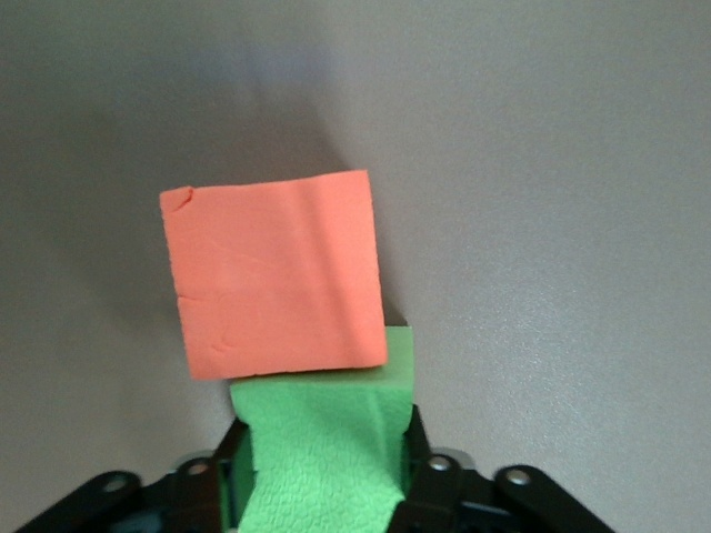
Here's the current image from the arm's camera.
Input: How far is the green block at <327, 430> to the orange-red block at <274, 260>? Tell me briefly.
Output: My estimate is 5.3 cm.
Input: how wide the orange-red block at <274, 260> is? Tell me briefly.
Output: 6.0 cm wide.
